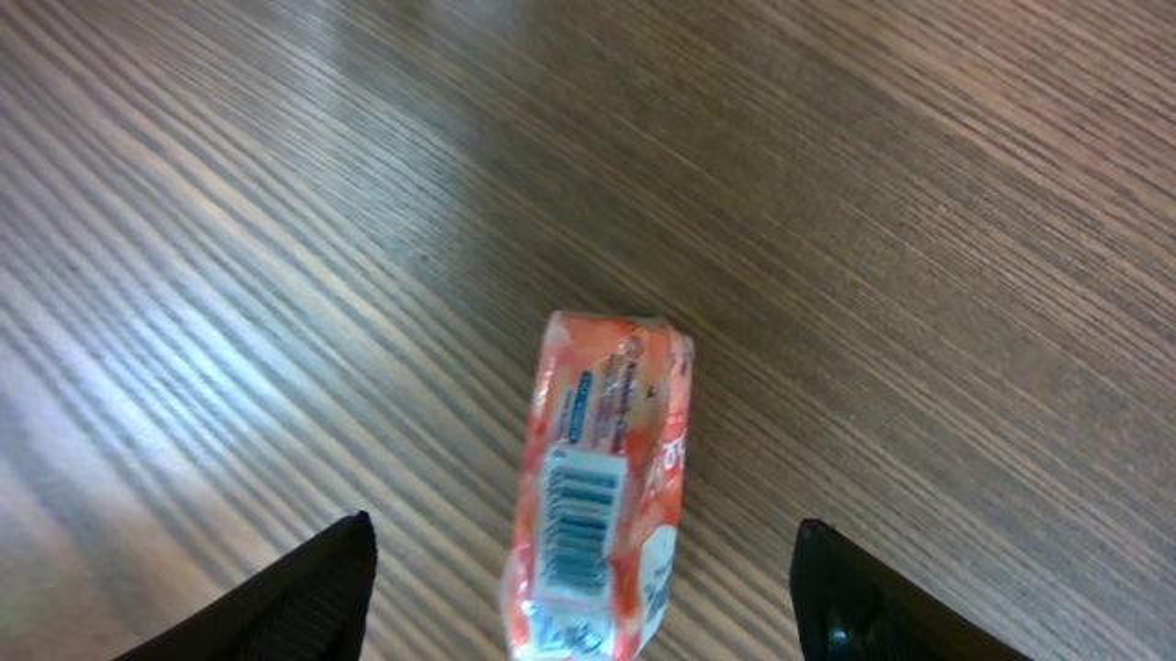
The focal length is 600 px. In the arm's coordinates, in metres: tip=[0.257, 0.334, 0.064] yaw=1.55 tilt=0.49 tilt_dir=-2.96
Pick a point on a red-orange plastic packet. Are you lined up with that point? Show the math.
Red-orange plastic packet: pixel (590, 562)
Spot straight below the gripper: (595, 508)
Gap right in the image: about -0.001 m
Gap up in the image: about -0.011 m
Image right, in the arm's axes = (cos(yaw), sin(yaw)) = (cos(1.55), sin(1.55)) = (0.021, 1.000)
Image up, in the arm's axes = (-sin(yaw), cos(yaw)) = (-1.000, 0.021)
Move = gap right * image right + gap up * image up = -0.001 * (0.021, 1.000) + (-0.011) * (-1.000, 0.021) = (0.011, -0.001) m
Goal = tip + move = (0.257, 0.334) + (0.011, -0.001) = (0.268, 0.333) m
Length of the move = sqrt(0.011^2 + (-0.001)^2) = 0.011 m
Lined up (within 0.02 m)? 0.011 < 0.02, so yes
